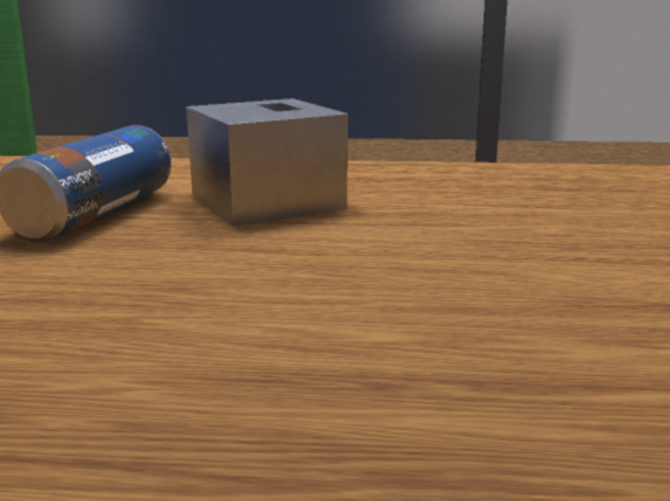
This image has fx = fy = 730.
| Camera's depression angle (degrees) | 19 |
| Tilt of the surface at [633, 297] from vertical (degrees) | 90 |
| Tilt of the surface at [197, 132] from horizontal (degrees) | 90 |
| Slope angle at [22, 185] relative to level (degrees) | 90 |
